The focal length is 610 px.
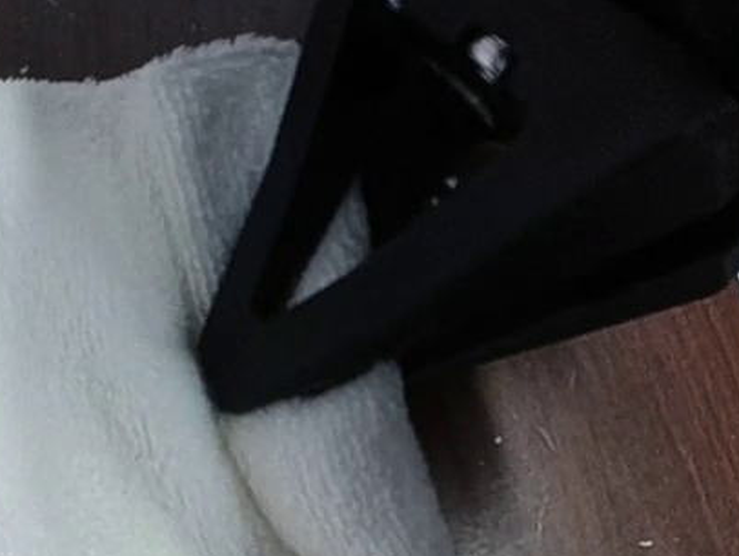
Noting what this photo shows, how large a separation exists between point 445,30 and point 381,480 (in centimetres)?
5.7

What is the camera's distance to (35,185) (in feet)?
0.29

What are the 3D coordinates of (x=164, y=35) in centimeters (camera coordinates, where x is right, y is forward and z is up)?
(-4.8, 13.1, 5.7)

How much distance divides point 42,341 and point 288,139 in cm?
4.7

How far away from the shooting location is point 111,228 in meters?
0.09

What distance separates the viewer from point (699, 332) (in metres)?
0.16

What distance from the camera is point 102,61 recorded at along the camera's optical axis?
0.12m

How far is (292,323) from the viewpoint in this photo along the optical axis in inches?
3.35

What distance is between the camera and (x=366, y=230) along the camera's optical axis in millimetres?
99

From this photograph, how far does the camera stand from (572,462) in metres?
0.12

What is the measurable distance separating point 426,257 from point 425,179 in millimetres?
37

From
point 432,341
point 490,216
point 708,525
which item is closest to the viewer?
point 490,216

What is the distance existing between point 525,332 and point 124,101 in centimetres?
8.0

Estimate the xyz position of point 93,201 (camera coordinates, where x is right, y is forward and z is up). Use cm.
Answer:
(-4.5, 9.3, 1.3)

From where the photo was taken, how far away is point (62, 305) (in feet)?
0.28

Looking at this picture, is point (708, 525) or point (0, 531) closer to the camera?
point (0, 531)

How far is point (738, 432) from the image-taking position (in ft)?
0.49

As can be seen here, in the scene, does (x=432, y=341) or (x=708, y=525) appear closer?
(x=432, y=341)

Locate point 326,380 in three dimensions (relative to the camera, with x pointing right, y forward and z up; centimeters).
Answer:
(-0.6, 8.2, -1.4)

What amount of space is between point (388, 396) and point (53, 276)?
0.05 meters

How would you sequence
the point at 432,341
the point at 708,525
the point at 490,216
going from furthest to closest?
the point at 708,525
the point at 432,341
the point at 490,216

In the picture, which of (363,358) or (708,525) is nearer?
(363,358)
